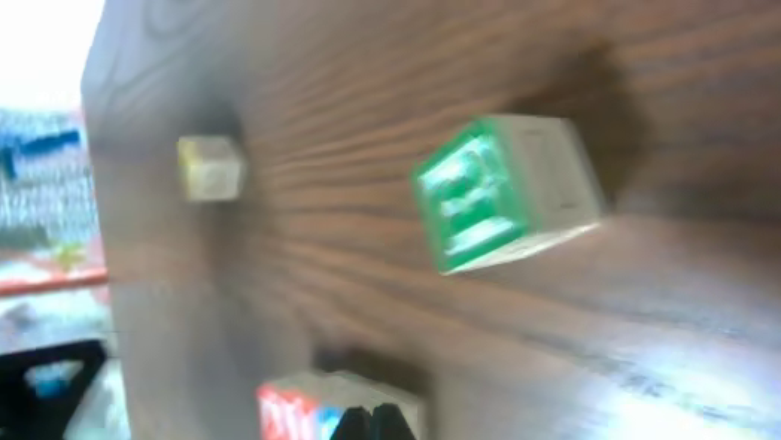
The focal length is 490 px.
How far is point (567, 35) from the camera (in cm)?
12.0
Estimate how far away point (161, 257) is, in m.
0.497
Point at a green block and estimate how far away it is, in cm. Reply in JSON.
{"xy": [507, 190], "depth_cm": 10.6}
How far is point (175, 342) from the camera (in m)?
0.506
